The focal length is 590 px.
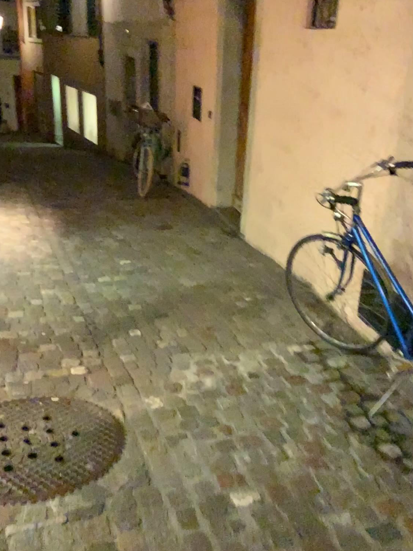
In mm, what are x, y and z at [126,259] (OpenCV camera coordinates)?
(-620, -123, 4585)

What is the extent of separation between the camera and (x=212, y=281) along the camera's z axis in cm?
415

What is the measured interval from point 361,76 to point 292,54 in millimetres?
1165

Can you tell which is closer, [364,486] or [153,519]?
[153,519]

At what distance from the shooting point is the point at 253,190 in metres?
4.95

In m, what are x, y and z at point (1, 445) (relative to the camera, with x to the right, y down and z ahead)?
(-0.77, 0.64, 2.23)

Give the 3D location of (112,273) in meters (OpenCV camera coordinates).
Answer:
(-0.68, -0.01, 4.28)

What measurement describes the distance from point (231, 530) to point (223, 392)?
913 millimetres

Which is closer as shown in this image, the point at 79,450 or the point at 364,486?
the point at 364,486

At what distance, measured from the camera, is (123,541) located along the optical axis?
5.71ft

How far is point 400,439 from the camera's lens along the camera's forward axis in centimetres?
231

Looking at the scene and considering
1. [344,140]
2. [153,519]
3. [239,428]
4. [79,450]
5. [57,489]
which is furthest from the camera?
[344,140]

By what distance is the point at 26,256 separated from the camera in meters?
4.56

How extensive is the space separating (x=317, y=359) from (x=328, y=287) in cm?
55

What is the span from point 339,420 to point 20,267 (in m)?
2.73

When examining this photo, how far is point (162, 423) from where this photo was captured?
2413mm

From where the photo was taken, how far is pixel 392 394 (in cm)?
265

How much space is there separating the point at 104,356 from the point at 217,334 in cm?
67

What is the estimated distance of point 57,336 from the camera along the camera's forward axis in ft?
10.5

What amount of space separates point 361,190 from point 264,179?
1.96m

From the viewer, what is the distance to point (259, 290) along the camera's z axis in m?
4.01

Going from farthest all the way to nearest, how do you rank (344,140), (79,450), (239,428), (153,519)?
(344,140), (239,428), (79,450), (153,519)
